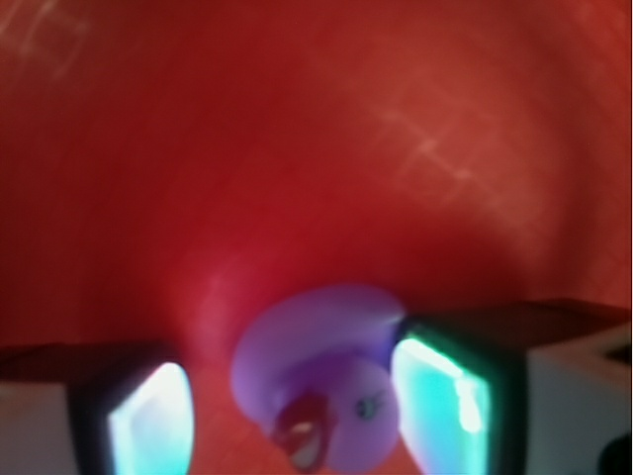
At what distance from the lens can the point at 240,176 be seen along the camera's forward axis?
0.070 metres

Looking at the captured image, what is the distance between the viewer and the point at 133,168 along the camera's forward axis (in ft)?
0.223

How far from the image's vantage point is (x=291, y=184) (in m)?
0.071

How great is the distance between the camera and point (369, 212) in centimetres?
7.2

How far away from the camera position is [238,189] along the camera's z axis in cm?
7.0

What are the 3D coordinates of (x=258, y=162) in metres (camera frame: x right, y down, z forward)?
(-0.009, -0.017, 0.069)

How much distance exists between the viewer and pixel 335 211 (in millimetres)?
72

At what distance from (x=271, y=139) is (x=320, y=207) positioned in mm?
18

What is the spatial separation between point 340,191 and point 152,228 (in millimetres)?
42

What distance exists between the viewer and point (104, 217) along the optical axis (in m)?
0.069

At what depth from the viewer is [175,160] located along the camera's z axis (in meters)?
0.068

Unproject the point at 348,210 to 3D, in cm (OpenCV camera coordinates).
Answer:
(1.1, -0.7, 7.2)

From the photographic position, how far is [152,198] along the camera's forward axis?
6.9 centimetres

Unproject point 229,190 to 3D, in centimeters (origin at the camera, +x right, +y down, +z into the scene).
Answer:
(-1.5, -1.1, 7.0)
